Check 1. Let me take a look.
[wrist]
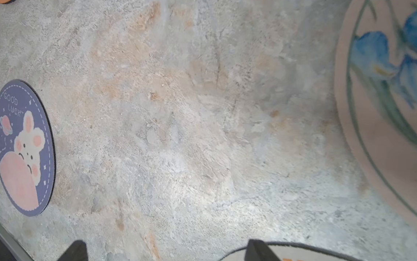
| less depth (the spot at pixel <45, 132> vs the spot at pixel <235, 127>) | The spot at pixel <235, 127> |
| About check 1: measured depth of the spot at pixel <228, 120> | 17.5 cm |
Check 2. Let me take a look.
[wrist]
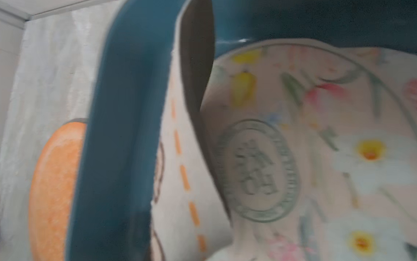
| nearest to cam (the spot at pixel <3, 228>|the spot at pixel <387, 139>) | The spot at pixel <387, 139> |
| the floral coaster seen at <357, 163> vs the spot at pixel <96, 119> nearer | The floral coaster seen at <357, 163> |
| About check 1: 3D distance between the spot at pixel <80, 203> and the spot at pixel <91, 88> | 12.3 cm |
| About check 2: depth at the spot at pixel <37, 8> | 43.1 cm |
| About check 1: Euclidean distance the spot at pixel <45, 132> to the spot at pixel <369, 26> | 33.0 cm |
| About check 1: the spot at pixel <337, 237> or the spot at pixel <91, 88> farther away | The spot at pixel <91, 88> |
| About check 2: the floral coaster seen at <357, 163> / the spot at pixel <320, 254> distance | 5.7 cm |
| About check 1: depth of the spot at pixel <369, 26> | 13.4 cm |
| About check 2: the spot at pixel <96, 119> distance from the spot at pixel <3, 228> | 41.5 cm |
